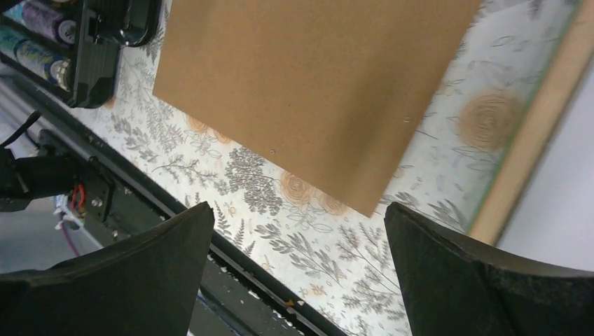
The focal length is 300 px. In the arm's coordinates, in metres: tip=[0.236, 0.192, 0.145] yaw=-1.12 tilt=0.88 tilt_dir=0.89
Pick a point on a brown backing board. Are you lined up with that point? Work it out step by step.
Brown backing board: pixel (308, 76)
Going straight down, the gripper lands at: (369, 177)
Gap right in the image ≈ -0.058 m
Gap up in the image ≈ 0.093 m
Image right, in the arm's axes = (cos(yaw), sin(yaw)) = (cos(-1.12), sin(-1.12)) = (0.436, -0.900)
Image up, in the arm's axes = (-sin(yaw), cos(yaw)) = (0.900, 0.436)
Move = gap right · image right + gap up · image up = -0.058 · (0.436, -0.900) + 0.093 · (0.900, 0.436) = (0.058, 0.093) m
Goal = tip + move = (0.236, 0.192) + (0.058, 0.093) = (0.294, 0.285) m
Length of the move = √(0.058² + 0.093²) = 0.110 m
Lined up (within 0.02 m)? 0.110 ≥ 0.02, so no
